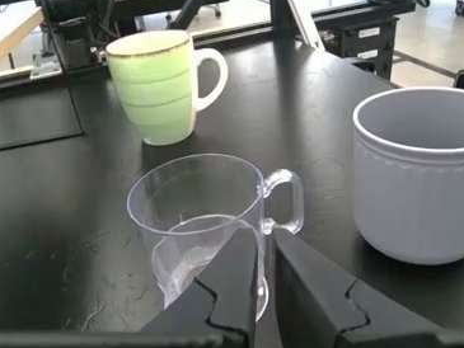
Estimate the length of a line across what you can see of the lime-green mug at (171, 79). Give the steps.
Real span: about 10.8 cm
Endpoints: (149, 31), (194, 127)
Span in the image = sqrt((194 - 149)^2 + (127 - 31)^2) = 106 px
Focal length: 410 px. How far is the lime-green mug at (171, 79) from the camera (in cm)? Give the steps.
Depth = focal length * real span / span in the image = 410 * 10.8 / 106 = 41.8 cm
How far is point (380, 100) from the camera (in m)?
0.26
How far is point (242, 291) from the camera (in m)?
0.07
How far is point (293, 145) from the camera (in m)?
0.40
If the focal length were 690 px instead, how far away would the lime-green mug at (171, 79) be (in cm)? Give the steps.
Depth = focal length * real span / span in the image = 690 * 10.8 / 106 = 70.3 cm
